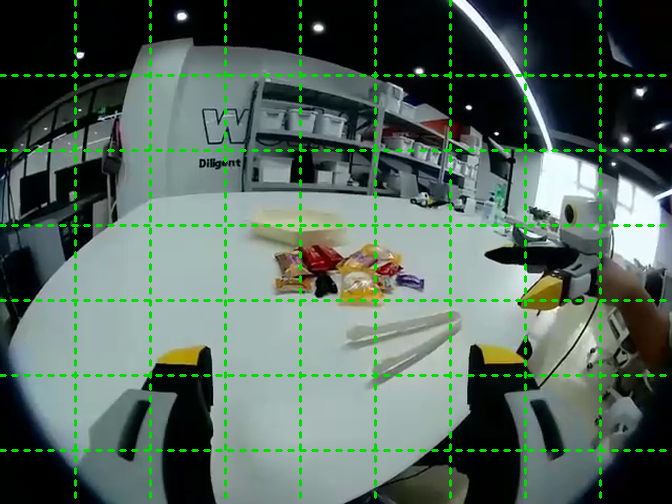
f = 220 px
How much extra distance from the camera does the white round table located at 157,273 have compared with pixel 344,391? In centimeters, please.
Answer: 9.9
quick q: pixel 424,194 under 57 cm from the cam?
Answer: no
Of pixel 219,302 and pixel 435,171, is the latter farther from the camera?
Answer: yes
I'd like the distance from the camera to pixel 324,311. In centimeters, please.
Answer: 23.7
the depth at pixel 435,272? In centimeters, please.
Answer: 37.1
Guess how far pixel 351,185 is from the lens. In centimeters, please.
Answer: 273.0
